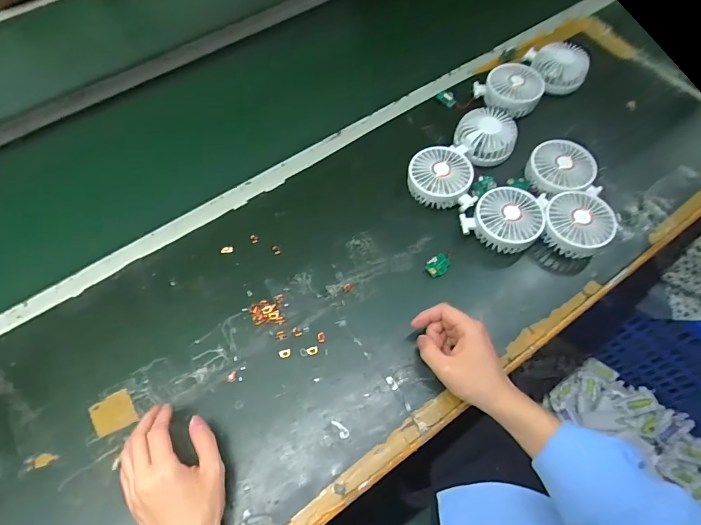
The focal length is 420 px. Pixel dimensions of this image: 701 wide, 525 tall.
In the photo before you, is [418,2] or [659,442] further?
[659,442]

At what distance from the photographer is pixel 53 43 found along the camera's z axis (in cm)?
92.1

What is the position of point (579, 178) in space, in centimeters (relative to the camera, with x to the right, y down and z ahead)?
(29.2, -10.8, 54.0)

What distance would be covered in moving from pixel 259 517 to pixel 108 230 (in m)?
0.458

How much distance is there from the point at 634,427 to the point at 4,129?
1461 mm

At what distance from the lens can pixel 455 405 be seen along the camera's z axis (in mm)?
476

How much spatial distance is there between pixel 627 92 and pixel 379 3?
445mm

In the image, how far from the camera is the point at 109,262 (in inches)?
23.17

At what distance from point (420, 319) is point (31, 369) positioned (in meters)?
0.469

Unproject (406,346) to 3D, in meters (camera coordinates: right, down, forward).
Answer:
(0.068, 0.102, 0.513)

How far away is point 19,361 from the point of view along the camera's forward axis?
20.23 inches

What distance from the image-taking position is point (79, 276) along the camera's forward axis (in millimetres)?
579

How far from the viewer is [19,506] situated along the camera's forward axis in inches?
17.44

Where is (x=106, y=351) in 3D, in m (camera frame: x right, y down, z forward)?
(-0.299, 0.110, 0.518)

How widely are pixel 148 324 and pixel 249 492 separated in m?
0.238

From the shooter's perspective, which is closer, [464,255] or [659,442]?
[464,255]

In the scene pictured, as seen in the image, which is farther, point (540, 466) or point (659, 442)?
point (659, 442)

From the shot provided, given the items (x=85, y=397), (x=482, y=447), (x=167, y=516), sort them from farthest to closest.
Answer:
(x=482, y=447) > (x=85, y=397) > (x=167, y=516)

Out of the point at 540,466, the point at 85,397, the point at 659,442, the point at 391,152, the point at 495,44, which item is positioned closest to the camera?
the point at 540,466

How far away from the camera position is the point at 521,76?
62.3cm

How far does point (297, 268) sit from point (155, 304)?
18.8 centimetres

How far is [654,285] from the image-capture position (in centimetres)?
84.8

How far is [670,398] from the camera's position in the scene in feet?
3.556
